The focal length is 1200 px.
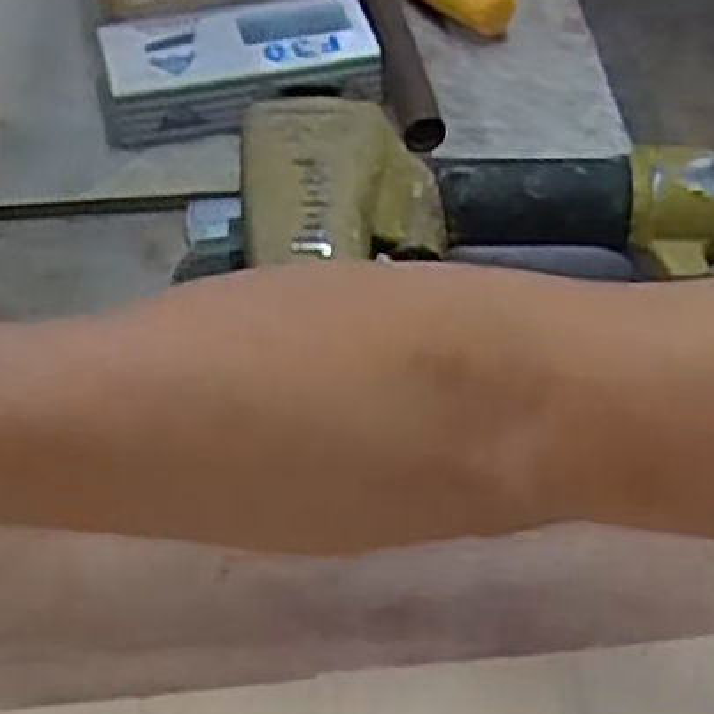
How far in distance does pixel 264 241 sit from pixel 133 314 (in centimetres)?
13.6

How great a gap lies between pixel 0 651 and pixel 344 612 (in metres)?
0.11

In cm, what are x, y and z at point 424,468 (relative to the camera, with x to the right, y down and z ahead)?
(1.7, 2.8, 30.4)

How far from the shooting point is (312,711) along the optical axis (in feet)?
1.18

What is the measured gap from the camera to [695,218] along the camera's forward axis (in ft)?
1.54

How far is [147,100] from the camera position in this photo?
0.56 m

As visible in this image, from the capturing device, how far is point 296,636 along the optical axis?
1.265 ft

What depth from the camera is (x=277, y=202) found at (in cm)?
45.5

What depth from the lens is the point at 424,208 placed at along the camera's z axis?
473mm

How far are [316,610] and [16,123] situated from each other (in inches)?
12.66

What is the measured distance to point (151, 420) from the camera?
0.999 ft

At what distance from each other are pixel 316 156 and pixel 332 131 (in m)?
0.01

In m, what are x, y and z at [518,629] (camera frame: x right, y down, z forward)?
(0.053, 0.089, 0.388)

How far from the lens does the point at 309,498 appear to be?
31.0 cm

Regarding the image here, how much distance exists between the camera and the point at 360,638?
1.265 feet

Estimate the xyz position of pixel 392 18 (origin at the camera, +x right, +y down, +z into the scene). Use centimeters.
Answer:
(1.9, -17.3, 61.1)
